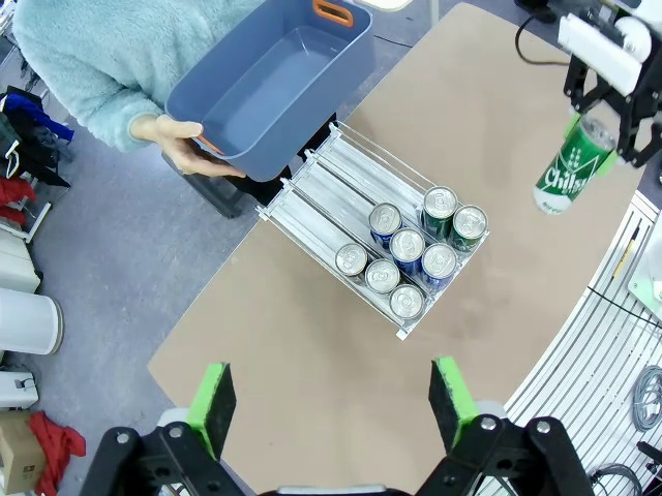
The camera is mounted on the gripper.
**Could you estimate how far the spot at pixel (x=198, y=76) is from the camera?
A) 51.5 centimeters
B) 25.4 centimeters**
A) 51.5 centimeters

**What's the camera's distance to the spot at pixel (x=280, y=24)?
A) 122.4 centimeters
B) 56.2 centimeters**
B) 56.2 centimeters

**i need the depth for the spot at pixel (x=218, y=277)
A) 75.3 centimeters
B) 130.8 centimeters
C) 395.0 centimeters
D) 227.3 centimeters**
A) 75.3 centimeters

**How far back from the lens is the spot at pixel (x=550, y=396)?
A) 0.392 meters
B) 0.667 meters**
B) 0.667 meters

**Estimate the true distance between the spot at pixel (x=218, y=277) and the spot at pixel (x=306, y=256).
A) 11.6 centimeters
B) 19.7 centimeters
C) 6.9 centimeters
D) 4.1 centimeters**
B) 19.7 centimeters

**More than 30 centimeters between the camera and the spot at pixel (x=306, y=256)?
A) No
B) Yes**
B) Yes

